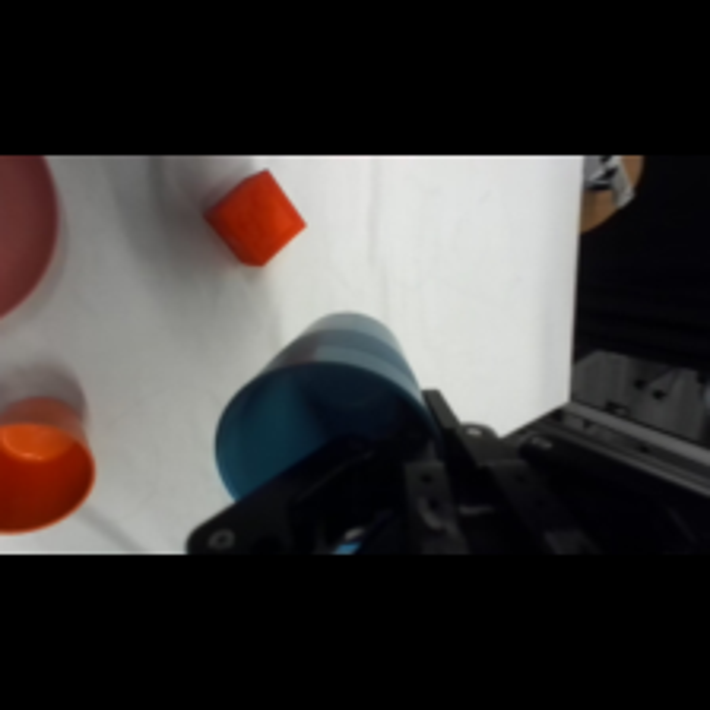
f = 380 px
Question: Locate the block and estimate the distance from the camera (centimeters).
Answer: column 255, row 217, 31.5 centimetres

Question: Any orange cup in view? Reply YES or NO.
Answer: YES

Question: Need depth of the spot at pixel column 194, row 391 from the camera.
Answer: 37.0 centimetres

